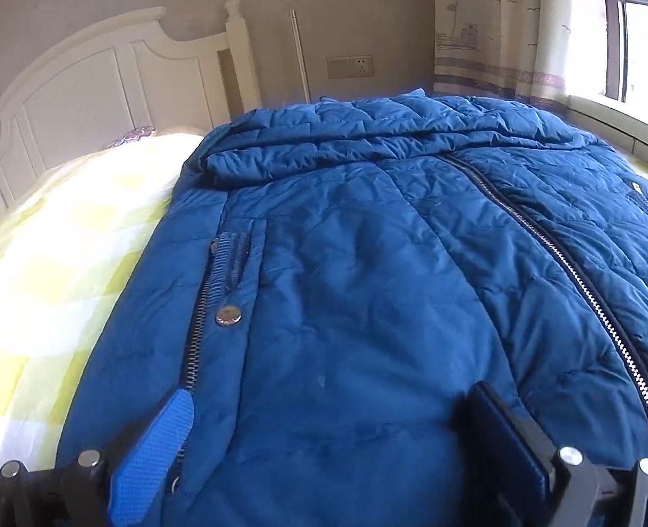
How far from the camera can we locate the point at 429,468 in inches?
3.21

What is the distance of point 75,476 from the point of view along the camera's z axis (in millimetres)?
50

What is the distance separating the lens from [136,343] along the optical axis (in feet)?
0.480

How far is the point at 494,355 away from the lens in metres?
0.109

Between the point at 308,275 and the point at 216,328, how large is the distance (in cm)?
5.2

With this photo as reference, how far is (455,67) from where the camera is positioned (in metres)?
0.847

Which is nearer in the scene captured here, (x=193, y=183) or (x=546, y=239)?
(x=546, y=239)

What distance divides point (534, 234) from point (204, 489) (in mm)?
205

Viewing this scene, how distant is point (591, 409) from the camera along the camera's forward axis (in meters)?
0.079

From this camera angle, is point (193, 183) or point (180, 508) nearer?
point (180, 508)

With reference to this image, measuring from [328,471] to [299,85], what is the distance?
128.2 cm

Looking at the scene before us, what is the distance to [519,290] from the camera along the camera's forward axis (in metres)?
0.130

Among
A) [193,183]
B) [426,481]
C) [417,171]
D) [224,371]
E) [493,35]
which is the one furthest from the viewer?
[493,35]

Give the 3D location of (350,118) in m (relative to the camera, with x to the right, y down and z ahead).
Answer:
(0.026, -0.147, 0.311)

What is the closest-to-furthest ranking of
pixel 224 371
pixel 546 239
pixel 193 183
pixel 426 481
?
1. pixel 426 481
2. pixel 224 371
3. pixel 546 239
4. pixel 193 183

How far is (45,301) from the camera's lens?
0.210 metres

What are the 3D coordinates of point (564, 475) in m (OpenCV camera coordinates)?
(0.059, 0.049, 0.051)

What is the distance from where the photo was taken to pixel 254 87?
42.30 inches

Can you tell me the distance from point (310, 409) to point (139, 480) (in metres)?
0.061

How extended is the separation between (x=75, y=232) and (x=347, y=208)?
29.1cm

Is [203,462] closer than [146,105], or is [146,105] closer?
[203,462]

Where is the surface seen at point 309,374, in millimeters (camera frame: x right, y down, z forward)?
(-6, 40, 116)

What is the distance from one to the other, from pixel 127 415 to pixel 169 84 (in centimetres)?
128.3
